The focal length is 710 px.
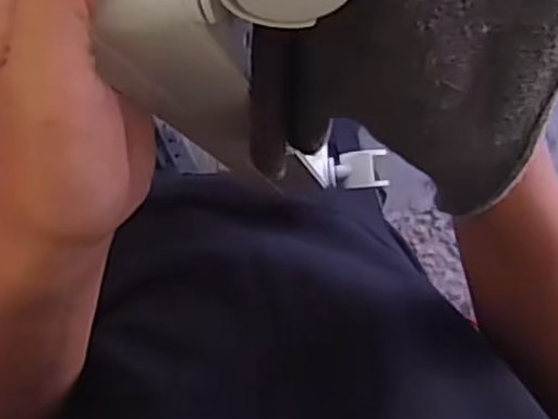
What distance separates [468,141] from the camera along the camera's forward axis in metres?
0.23

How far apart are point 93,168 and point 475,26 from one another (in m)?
0.12

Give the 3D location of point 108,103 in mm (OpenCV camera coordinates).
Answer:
(-49, -30, 200)

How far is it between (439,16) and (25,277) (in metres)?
0.16

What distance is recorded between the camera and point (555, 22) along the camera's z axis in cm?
19.9

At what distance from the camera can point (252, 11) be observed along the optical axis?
0.604 ft

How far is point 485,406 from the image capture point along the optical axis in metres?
0.29

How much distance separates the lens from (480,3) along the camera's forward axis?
0.19 meters

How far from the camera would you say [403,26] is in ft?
0.63

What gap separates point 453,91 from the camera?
0.683 ft

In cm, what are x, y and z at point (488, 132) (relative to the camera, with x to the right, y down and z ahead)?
(6.7, -2.5, 22.6)

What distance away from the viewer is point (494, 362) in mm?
326

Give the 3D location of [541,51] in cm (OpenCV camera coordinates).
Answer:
(7.7, -4.6, 20.6)

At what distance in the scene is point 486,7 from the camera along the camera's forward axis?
0.19 meters
